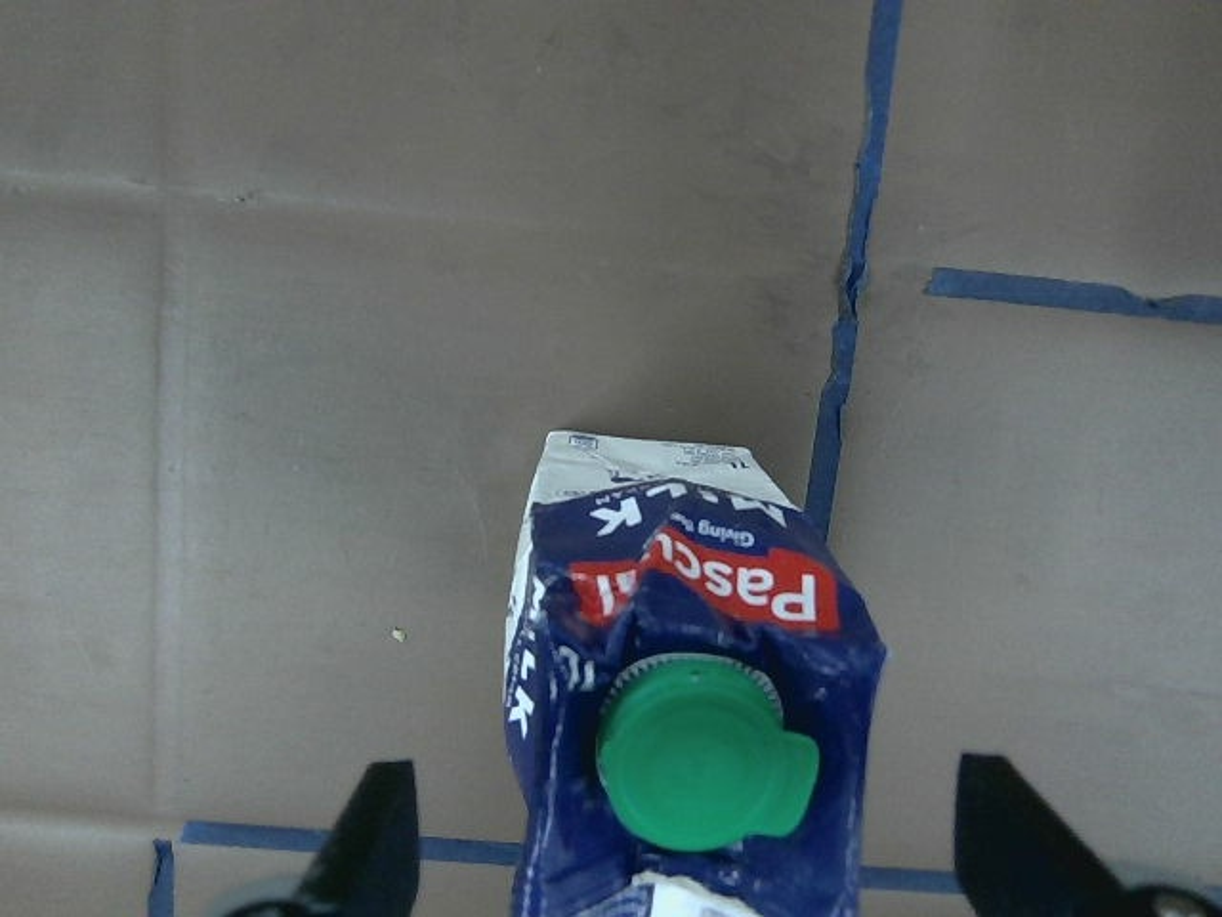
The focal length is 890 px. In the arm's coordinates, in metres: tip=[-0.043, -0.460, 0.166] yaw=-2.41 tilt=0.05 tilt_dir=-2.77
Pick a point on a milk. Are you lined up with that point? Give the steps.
Milk: pixel (678, 688)
Going straight down, the gripper lands at: (681, 780)
Offset right in the image ≈ -0.002 m
Offset up in the image ≈ 0.023 m
Image right, in the arm's axes = (cos(yaw), sin(yaw)) = (cos(-2.41), sin(-2.41)) = (-0.744, -0.668)
Image up, in the arm's axes = (-sin(yaw), cos(yaw)) = (0.668, -0.744)
Move = offset right × image right + offset up × image up = -0.002 × (-0.744, -0.668) + 0.023 × (0.668, -0.744) = (0.017, -0.016) m
Target = tip + move = (-0.043, -0.460) + (0.017, -0.016) = (-0.026, -0.476) m
Length of the move = √(0.017² + (-0.016)²) = 0.023 m
Lined up (within 0.02 m)? 0.023 ≥ 0.02, so no
